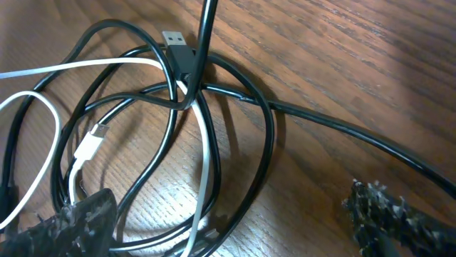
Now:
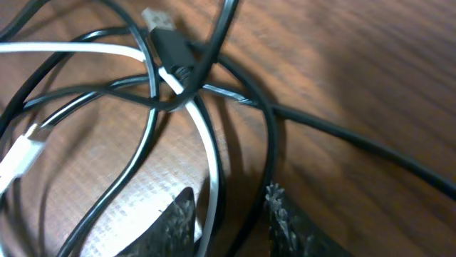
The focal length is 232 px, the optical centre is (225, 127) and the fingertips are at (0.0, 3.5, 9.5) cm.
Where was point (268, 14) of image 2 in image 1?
[265, 23]
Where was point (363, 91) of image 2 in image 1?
[347, 83]
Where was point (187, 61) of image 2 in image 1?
[191, 69]
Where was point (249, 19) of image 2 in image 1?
[249, 28]
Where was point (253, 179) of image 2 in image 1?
[252, 162]
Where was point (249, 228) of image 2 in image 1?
[250, 201]
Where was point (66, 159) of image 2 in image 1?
[116, 150]
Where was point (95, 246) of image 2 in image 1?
[136, 215]
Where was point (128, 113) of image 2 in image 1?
[157, 113]
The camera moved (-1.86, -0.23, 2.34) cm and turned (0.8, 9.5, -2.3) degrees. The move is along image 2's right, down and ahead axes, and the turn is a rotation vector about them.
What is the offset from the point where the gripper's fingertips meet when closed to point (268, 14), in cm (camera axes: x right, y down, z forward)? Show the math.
Match in image 1: (265, 23)
Lens distortion: small
Corrected for the turn = (265, 23) rotated by (-0.8, -9.5, 2.3) degrees = (230, 29)
Parallax in x = 230 - 268 = -38 px
Pixels from centre = 230 - 225 = 5 px
Depth = (focal length * move right - pixels from centre * move ahead) / parallax = (232 * (-1.86) - 5 * 2.34) / (-38) = (-431.52 - 11.7) / (-38) = -443.22 / (-38) = 11.7 cm
Right of the camera = (x - centre x) * depth / focal length = (268 - 225) * 11.7 / 232 = 2.2 cm
Down from the camera = (y - centre y) * depth / focal length = (14 - 127) * 11.7 / 232 = -5.7 cm
Offset = (right, down, depth) - fingertips = (2.2, -5.7, 11.7) - (0.0, 3.5, 9.5) = (2.2, -9.2, 2.2) cm
Between the fingers? no
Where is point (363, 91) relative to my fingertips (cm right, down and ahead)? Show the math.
Match in image 1: (347, 83)
Lens distortion: small
Corrected for the turn = (347, 83) rotated by (-0.8, -9.5, 2.3) degrees = (303, 93)
Parallax in x = 303 - 363 = -60 px
Pixels from centre = 303 - 225 = 78 px
Depth = (focal length * move right - pixels from centre * move ahead) / parallax = (232 * (-1.86) - 78 * 2.34) / (-60) = (-431.52 - 182.52) / (-60) = -614.04 / (-60) = 10.2 cm
Right of the camera = (x - centre x) * depth / focal length = (363 - 225) * 10.2 / 232 = 6.1 cm
Down from the camera = (y - centre y) * depth / focal length = (91 - 127) * 10.2 / 232 = -1.6 cm
Offset = (right, down, depth) - fingertips = (6.1, -1.6, 10.2) - (0.0, 3.5, 9.5) = (6.1, -5.1, 0.7) cm
Between the fingers? no
